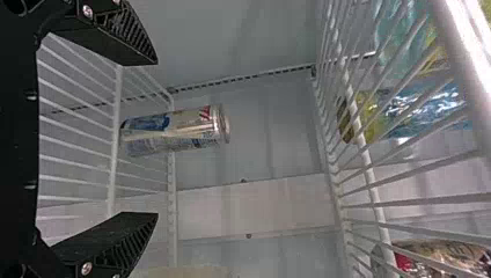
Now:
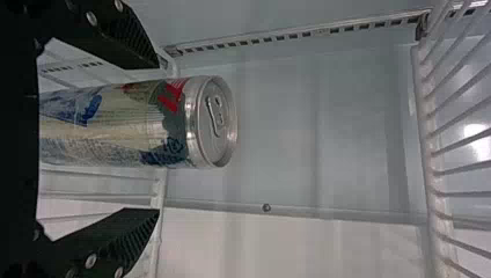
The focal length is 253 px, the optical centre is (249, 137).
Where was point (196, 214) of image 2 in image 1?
[199, 191]
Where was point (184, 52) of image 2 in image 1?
[179, 90]
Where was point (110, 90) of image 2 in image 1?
[172, 115]
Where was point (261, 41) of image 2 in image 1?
[229, 81]
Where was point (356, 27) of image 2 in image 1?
[281, 71]
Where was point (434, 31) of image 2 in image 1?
[318, 73]
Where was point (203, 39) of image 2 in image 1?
[191, 83]
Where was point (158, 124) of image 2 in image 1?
[201, 126]
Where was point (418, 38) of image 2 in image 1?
[313, 76]
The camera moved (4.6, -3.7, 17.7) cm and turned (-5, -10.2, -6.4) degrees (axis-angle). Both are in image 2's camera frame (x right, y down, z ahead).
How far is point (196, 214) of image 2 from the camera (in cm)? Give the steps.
Same point in image 1: (199, 191)
Lens distortion: small
With the camera's turn undone = (199, 191) rotated by (5, 10.2, 6.4) degrees = (241, 164)
Parallax in y = 164 − 214 = -50 px
Pixels from centre = 164 − 137 = 27 px
Depth = (focal length × move down − pixels from centre × move ahead) / parallax = (253 × (-3.7) − 27 × 17.7) / (-50) = (-936.1 − 477.9) / (-50) = -1414 / (-50) = 28.3 cm
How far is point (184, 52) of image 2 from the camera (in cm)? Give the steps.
Same point in image 1: (179, 90)
Lens distortion: small
With the camera's turn undone = (179, 90) rotated by (5, 10.2, 6.4) degrees = (231, 64)
Parallax in x = 231 − 184 = 47 px
Pixels from centre = 231 − 249 = -18 px
Depth = (focal length × move right − pixels from centre × move ahead) / parallax = (253 × 4.6 − (-18) × 17.7) / 47 = (1163.8 − (-318.6)) / 47 = 1482.4 / 47 = 31.5 cm
